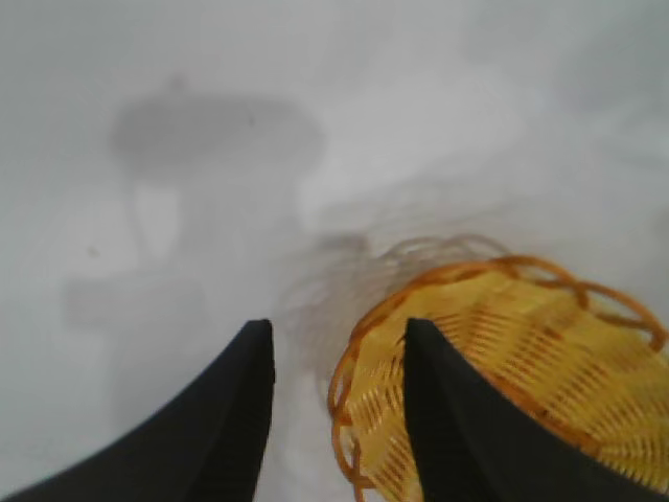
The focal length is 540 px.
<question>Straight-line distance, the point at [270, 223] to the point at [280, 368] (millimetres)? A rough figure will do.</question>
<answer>64mm</answer>
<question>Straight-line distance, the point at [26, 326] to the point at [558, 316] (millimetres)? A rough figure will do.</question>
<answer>227mm</answer>
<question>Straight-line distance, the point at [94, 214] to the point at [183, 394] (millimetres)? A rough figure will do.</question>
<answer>166mm</answer>
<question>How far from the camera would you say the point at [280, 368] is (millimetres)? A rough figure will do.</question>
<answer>238mm</answer>
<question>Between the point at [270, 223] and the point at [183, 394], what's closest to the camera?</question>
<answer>the point at [183, 394]</answer>
